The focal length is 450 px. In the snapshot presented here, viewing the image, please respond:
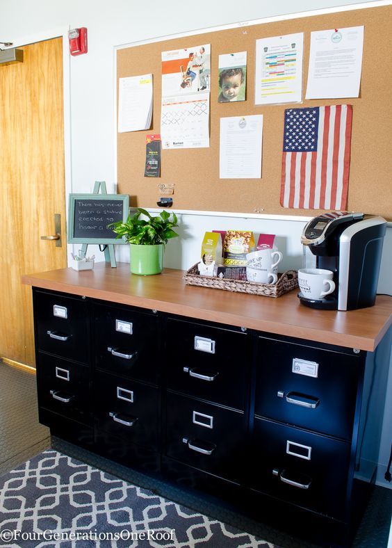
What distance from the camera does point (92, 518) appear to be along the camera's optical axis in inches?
68.1

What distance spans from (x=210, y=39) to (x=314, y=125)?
2.17ft

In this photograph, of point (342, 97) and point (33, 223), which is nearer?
point (342, 97)

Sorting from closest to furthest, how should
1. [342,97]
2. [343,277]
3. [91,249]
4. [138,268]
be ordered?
1. [343,277]
2. [342,97]
3. [138,268]
4. [91,249]

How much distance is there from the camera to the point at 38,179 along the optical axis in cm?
284

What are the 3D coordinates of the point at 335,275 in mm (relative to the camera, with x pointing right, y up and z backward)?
(485, -6, -1566)

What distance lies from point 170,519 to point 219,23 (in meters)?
2.11

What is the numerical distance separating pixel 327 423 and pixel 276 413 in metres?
0.17

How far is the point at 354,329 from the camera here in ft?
4.45

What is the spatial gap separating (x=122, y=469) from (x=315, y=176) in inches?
60.7

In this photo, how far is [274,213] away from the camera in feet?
6.61

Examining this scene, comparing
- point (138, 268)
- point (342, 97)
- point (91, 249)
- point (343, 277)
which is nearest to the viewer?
point (343, 277)

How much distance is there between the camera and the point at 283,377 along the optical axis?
1486 mm

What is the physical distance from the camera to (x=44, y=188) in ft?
9.25

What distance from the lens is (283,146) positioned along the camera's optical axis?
77.0 inches

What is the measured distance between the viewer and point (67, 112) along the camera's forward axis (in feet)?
8.60

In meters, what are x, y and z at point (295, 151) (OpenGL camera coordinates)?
(0.43, 0.53, -1.93)

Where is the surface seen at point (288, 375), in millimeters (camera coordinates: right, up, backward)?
(304, -331, -1474)

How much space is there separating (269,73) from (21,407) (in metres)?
2.21

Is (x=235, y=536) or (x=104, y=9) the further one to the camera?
(x=104, y=9)

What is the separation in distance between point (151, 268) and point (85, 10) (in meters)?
1.50

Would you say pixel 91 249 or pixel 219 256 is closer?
pixel 219 256

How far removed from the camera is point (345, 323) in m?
1.41
